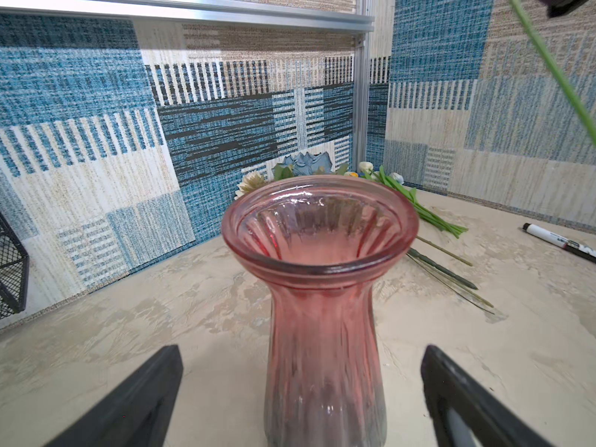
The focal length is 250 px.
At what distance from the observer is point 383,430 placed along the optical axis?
19.3cm

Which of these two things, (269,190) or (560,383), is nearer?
(269,190)

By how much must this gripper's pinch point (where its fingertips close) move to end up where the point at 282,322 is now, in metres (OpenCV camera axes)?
(-0.010, 0.003, 0.045)

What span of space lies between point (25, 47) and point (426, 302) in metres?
0.606

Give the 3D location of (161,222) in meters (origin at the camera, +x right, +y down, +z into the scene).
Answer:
(-0.261, -0.002, 0.484)

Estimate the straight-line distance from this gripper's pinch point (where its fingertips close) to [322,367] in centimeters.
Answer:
5.3

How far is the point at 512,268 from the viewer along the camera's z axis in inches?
15.50

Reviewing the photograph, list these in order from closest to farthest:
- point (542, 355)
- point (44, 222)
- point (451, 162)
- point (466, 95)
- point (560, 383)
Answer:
1. point (560, 383)
2. point (542, 355)
3. point (44, 222)
4. point (466, 95)
5. point (451, 162)

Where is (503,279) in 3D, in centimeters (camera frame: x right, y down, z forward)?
(31.1, 7.9, 37.5)

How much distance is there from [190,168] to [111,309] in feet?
0.848

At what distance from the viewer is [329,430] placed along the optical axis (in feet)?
0.519

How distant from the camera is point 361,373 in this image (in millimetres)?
152

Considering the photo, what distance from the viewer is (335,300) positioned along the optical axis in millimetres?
113

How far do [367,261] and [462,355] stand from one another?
0.275 m

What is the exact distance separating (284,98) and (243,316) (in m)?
0.479

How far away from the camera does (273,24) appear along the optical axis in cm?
47.2

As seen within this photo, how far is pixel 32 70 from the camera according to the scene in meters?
0.319

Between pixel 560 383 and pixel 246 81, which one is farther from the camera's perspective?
pixel 246 81

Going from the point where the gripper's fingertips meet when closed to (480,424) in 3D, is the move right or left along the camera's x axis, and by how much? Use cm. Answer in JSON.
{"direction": "right", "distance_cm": 4.6}

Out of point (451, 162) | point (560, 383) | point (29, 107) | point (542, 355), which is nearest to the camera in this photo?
point (560, 383)

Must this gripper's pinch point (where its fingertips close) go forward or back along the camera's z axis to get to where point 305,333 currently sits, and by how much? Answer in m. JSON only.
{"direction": "forward", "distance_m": 0.035}

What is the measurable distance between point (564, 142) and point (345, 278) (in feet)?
2.105

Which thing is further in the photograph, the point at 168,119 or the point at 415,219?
the point at 168,119

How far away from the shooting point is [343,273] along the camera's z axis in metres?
0.095

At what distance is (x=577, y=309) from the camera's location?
1.057 feet

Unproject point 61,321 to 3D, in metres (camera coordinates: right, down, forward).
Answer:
(-0.337, 0.131, 0.364)

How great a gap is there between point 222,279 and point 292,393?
0.938 ft
